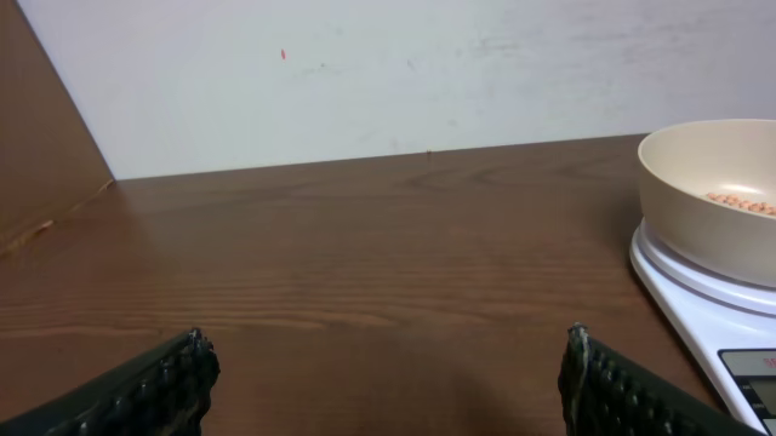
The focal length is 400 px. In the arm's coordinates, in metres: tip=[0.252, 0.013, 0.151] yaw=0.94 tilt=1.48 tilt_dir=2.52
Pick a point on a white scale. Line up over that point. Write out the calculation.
White scale: pixel (718, 309)
Spot straight below the gripper: below the picture
Error right in the picture ≈ 0.205 m
Error up in the picture ≈ 0.128 m
Picture right, in the arm's axes = (cos(yaw), sin(yaw)) = (cos(0.94), sin(0.94)) = (0.590, 0.808)
Picture up, in the arm's axes = (-sin(yaw), cos(yaw)) = (-0.808, 0.590)
Move = error right × picture right + error up × picture up = 0.205 × (0.590, 0.808) + 0.128 × (-0.808, 0.590) = (0.018, 0.241) m
Goal = tip + move = (0.252, 0.013) + (0.018, 0.241) = (0.270, 0.254) m
Length of the move = √(0.018² + 0.241²) = 0.242 m
Lined up before the move (within 0.02 m)? 0.242 ≥ 0.02, so no
